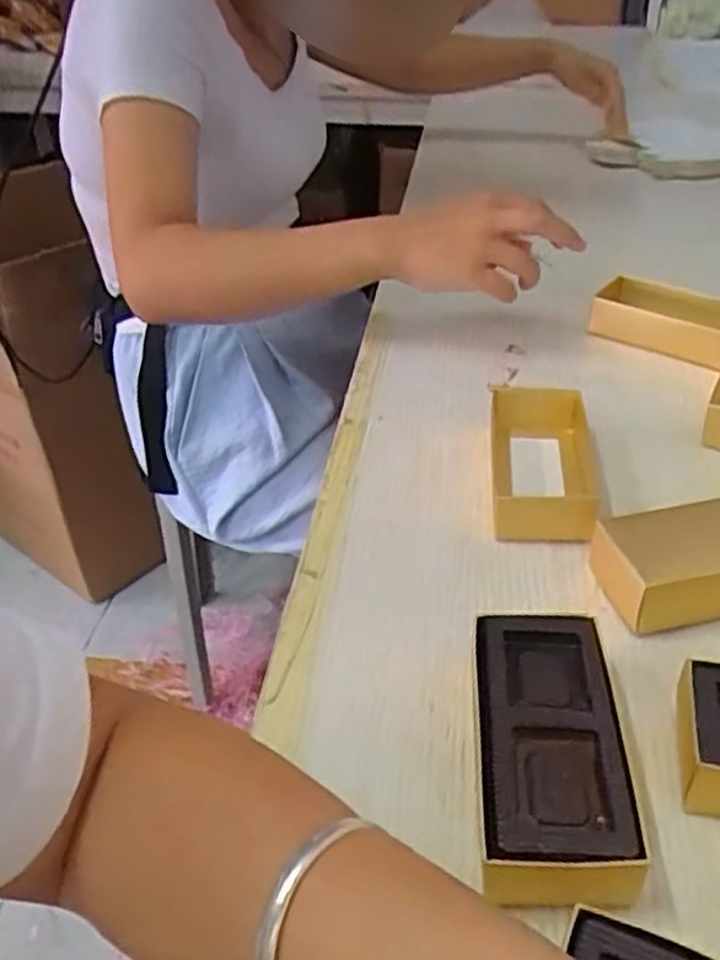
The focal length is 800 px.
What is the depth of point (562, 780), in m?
0.30
